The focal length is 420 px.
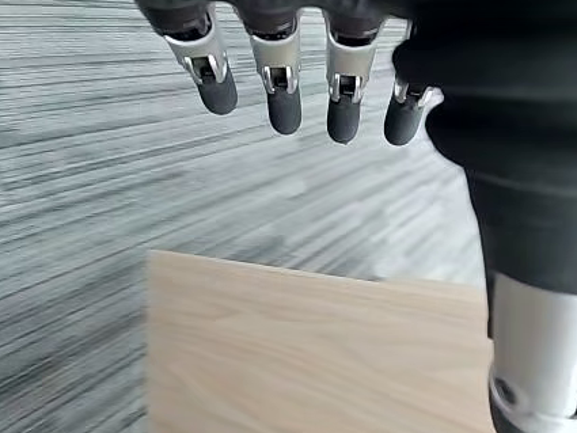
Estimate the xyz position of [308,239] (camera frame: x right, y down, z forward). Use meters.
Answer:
(0.052, 0.057, 1.033)

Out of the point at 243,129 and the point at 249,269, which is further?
the point at 243,129

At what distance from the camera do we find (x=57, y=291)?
0.63m

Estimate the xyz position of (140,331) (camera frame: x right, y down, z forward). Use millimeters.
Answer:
(-248, 196, 721)

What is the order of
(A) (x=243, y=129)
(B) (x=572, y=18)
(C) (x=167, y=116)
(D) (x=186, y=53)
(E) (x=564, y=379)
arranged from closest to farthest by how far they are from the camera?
(B) (x=572, y=18)
(E) (x=564, y=379)
(D) (x=186, y=53)
(C) (x=167, y=116)
(A) (x=243, y=129)

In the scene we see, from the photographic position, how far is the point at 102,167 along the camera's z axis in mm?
671

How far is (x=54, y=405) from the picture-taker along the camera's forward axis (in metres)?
0.63

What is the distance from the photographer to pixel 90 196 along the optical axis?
65.8cm

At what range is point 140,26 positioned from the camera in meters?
0.71

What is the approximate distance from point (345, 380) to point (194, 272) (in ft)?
0.87

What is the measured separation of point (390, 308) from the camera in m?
0.40

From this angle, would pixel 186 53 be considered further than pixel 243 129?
No

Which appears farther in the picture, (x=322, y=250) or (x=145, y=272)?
(x=322, y=250)

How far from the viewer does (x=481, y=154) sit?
0.06 metres

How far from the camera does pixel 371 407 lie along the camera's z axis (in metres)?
0.42

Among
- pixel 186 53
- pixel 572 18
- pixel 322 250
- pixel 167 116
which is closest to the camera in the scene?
pixel 572 18

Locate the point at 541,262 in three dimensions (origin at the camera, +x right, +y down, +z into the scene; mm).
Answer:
(39, 7, 64)

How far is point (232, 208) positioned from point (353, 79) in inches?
28.29

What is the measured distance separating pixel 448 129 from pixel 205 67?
10.7 centimetres

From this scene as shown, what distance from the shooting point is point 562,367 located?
0.07 m

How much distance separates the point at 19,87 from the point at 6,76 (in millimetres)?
18

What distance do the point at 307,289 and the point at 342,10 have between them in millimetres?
407

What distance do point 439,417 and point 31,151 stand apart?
1.966ft
